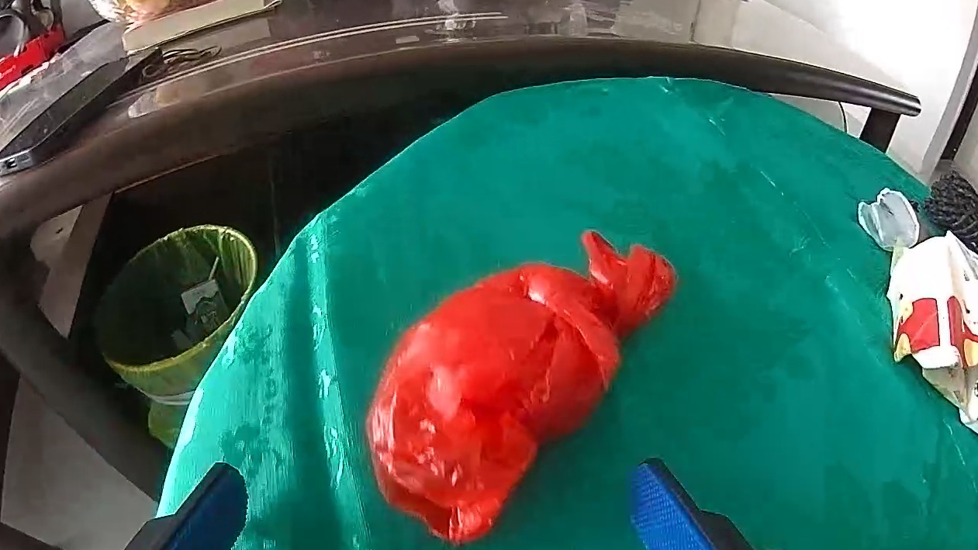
Q1. To get to the knotted red plastic bag at (x=502, y=379), must the laptop move right or left in the picture?
A: left
B: right
A1. B

Q2. Seen from the wrist camera, is moving the green-lined trash bin at (x=178, y=302) toward the knotted red plastic bag at (x=502, y=379) a move to the right or to the left?
A: left
B: right
A2. B

Q3. Assuming the laptop stays put, should the knotted red plastic bag at (x=502, y=379) be carried down or up in the picture to reach it?
A: up
B: down
A3. A

Q4. Robot gripper fingers open to 6 cm: is the knotted red plastic bag at (x=502, y=379) too wide to fit between them?
A: No
B: Yes
A4. A

